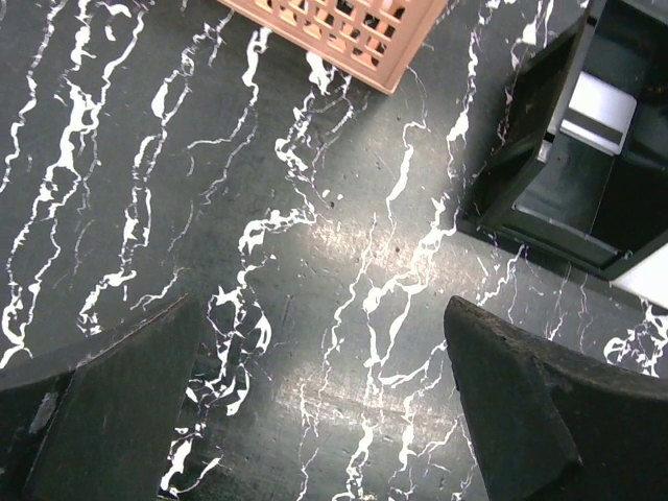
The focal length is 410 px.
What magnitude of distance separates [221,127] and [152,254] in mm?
110

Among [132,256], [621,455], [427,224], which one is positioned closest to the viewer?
[621,455]

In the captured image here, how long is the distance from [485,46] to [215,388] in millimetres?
359

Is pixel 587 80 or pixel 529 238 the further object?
pixel 587 80

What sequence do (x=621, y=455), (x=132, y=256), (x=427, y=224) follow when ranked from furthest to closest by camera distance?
(x=427, y=224) > (x=132, y=256) > (x=621, y=455)

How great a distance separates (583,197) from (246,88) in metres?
0.30

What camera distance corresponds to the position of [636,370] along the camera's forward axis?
0.35 m

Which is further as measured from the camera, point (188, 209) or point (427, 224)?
point (427, 224)

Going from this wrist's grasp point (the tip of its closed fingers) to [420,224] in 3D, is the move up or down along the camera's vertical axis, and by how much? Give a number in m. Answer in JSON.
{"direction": "up", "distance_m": 0.042}

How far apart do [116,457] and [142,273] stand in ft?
0.77

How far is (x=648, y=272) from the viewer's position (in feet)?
1.00

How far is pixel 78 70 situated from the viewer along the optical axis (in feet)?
1.01

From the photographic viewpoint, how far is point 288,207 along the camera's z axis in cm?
32.0

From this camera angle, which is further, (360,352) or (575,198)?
(575,198)

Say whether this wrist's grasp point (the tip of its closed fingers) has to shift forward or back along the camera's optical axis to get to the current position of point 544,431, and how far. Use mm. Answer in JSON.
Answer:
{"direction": "back", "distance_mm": 69}

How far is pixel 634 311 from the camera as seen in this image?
35.2cm

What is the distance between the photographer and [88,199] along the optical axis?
303 millimetres

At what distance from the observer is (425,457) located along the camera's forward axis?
32.2cm

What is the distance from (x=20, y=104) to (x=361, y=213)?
269 millimetres

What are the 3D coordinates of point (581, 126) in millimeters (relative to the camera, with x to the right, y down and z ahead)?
(219, -109, 348)

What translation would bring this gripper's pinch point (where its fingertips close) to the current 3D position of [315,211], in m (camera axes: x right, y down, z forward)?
(-0.007, -0.052, 0.173)

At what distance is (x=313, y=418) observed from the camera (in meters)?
0.31

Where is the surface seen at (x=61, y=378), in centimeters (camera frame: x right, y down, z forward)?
(-4.8, 2.2, 7.3)

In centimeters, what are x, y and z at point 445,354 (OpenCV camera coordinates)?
(9.5, 8.1, 32.9)

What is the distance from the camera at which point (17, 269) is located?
294 mm

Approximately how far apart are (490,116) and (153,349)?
332 millimetres

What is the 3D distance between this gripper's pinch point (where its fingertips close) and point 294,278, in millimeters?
170
